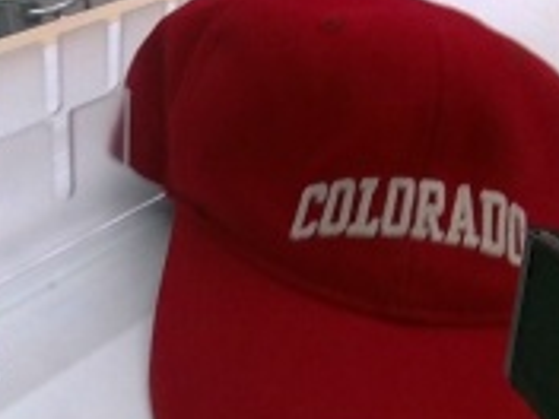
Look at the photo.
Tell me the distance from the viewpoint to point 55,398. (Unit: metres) 0.240 metres
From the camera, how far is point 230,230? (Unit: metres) 0.255 metres
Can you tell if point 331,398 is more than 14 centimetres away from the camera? yes
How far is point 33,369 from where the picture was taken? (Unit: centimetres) 24.9 centimetres
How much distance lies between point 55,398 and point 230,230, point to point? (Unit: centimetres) 8.9 centimetres
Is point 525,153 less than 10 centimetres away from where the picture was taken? no
